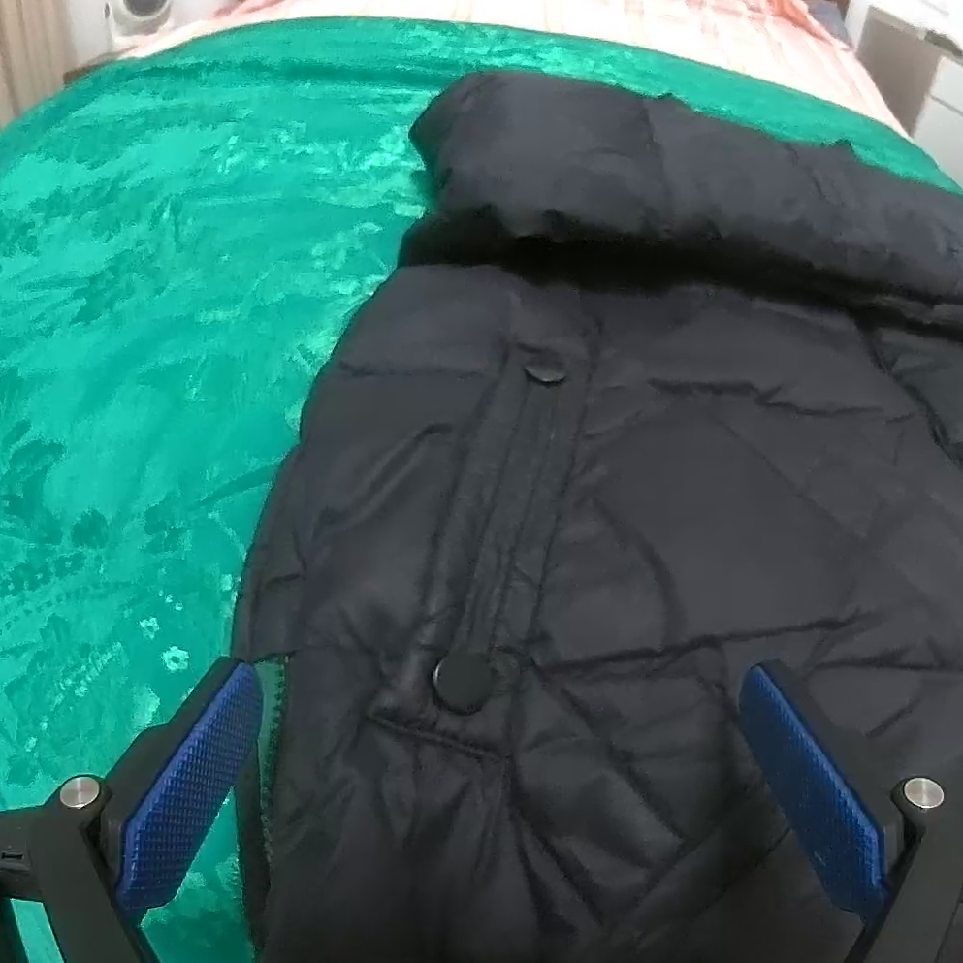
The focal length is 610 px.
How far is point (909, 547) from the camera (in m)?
0.147
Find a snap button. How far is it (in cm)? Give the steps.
Pixel: (460, 683)
Endpoints: (431, 676), (494, 688)
Span in pixels = √((494 − 431)² + (688 − 676)²) = 64 px
True span ≈ 1.5 cm
Distance from the camera = focal length × true span / span in pixels = 610 × 1.5 / 64 = 14.3 cm
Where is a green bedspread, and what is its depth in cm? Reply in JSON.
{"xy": [16, 435], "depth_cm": 20.2}
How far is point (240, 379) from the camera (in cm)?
22.7
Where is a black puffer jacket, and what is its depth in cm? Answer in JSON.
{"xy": [696, 533], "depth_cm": 15.3}
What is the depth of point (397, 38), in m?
0.663
